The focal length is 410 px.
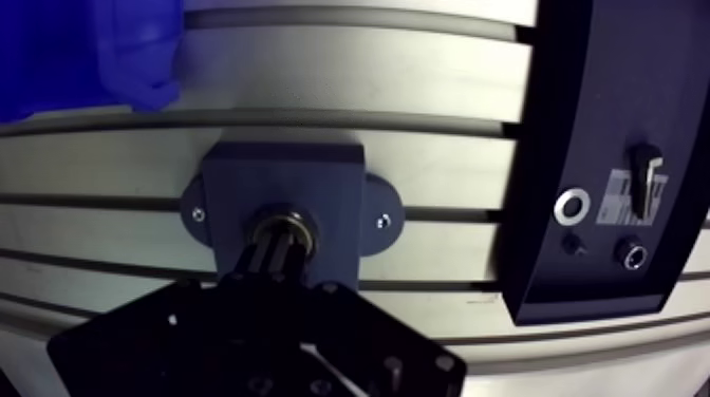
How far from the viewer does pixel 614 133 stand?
0.605 feet

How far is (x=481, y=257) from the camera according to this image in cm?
22.9

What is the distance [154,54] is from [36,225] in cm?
17.6

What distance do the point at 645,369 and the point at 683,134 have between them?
0.229 metres

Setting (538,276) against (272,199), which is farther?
(538,276)

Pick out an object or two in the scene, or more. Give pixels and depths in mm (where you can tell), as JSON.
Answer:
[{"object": "metal ring", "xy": [572, 204]}, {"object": "black tray", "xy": [602, 115], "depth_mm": 180}]

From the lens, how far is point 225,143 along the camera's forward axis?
19.3 centimetres

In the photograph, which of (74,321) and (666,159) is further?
(74,321)

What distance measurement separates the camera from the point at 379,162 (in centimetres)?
20.2

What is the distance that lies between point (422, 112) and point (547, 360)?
22.4cm

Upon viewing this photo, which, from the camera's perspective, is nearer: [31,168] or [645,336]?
[31,168]

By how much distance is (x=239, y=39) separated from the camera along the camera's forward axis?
17.2cm

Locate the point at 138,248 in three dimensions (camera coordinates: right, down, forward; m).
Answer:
(-0.132, 0.024, 0.228)

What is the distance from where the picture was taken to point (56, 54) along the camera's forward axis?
16.3 centimetres

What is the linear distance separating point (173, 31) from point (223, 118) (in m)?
0.054

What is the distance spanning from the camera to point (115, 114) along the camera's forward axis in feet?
0.631

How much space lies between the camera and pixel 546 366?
27.4cm

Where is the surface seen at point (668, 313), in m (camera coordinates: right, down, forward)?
(0.274, 0.089, 0.262)
